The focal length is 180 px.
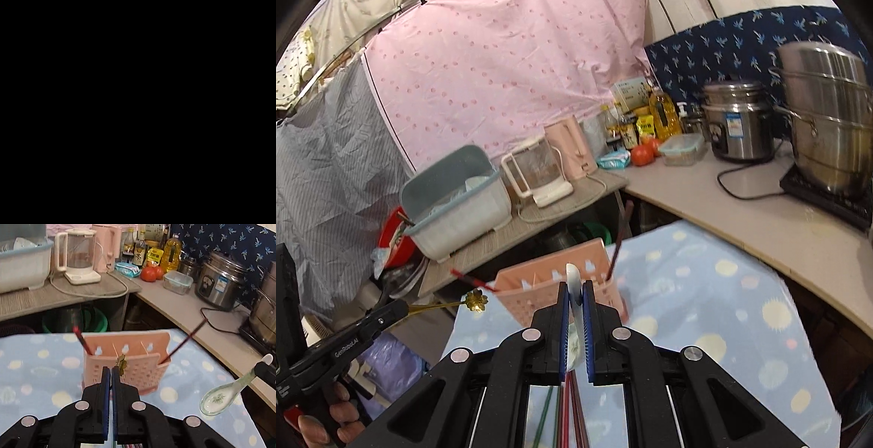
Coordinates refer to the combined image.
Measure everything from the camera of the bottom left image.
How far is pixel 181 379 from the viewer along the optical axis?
48.4 cm

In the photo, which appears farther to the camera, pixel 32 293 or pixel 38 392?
pixel 32 293

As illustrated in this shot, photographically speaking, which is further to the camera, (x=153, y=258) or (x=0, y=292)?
(x=153, y=258)

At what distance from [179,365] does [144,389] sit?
0.546ft

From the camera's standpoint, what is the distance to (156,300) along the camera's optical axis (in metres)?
0.765

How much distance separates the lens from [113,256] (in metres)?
0.752

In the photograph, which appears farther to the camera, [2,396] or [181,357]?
[181,357]

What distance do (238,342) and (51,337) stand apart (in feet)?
2.323

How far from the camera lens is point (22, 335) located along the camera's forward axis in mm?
461

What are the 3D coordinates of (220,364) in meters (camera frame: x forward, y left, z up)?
(0.577, -0.301, -0.103)

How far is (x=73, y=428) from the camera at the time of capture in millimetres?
61

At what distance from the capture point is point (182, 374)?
1.631 ft

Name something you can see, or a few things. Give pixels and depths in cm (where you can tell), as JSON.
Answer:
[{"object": "counter", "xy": [181, 306], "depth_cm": 77.3}, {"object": "blue dotted cloth", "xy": [20, 377], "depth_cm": 35.2}, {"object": "pink perforated utensil holder", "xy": [125, 363]}, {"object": "dish rack", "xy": [3, 266], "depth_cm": 41.2}, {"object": "white ceramic soup spoon", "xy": [221, 397], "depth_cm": 22.7}, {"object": "rice cooker", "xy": [221, 281], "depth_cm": 75.8}]

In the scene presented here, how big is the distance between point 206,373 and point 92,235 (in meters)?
0.658

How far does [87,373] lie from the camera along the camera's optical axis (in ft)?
1.045

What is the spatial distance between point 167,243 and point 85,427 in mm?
1043

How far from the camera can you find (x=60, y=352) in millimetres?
456

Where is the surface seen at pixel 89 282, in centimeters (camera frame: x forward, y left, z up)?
(69.1, 19.9, 22.7)
